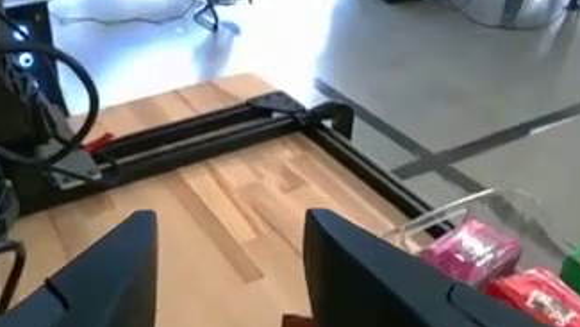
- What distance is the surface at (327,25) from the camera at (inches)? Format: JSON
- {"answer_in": 133.1}
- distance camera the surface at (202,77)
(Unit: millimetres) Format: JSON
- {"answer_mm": 2789}
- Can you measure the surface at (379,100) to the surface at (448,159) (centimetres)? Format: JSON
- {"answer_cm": 48.6}
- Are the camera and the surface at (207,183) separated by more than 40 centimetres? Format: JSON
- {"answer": true}
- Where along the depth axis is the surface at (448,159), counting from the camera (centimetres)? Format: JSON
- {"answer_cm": 233.4}
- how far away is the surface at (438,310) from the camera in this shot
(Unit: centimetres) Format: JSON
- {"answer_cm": 7.2}
